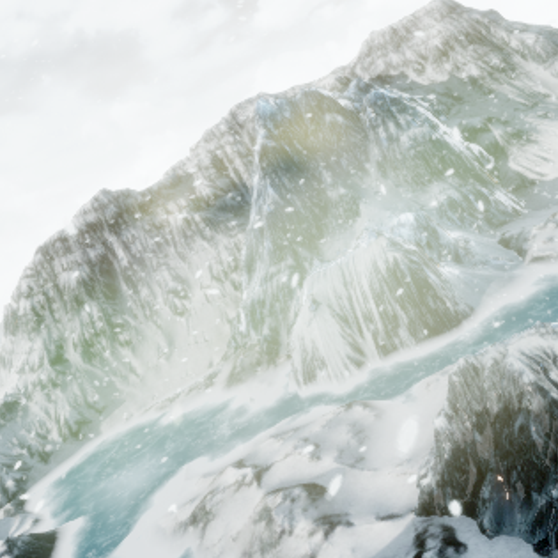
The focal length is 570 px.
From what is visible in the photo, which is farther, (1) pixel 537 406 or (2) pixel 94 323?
(2) pixel 94 323

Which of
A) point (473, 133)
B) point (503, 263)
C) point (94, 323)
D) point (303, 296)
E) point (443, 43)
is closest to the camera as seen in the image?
point (503, 263)

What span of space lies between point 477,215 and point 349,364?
4499 millimetres

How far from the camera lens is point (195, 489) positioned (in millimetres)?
8001

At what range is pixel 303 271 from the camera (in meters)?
12.4

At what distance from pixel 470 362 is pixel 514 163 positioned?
934 cm

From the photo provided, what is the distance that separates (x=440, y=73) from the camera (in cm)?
1651

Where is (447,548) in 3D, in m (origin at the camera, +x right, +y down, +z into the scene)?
(1.18, 1.87, 4.48)

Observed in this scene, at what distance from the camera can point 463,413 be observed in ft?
16.0

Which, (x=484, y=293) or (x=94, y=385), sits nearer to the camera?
(x=484, y=293)

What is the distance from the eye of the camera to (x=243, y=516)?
658cm

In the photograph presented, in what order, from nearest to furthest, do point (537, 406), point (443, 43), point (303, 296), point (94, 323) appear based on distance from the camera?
point (537, 406) → point (303, 296) → point (94, 323) → point (443, 43)

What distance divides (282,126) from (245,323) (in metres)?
6.12

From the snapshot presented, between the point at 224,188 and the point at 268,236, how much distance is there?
488 centimetres

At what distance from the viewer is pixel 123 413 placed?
1311cm

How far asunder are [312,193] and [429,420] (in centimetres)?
817

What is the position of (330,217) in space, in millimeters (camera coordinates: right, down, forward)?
(1174, -1515, 13249)

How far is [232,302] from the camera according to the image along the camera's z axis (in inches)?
580

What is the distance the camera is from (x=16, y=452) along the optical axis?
12.6 meters

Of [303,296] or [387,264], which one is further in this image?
[303,296]

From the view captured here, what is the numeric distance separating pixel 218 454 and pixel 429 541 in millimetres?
4886

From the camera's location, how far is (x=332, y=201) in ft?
44.3

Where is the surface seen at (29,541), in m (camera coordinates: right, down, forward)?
(-3.56, 3.62, 8.56)
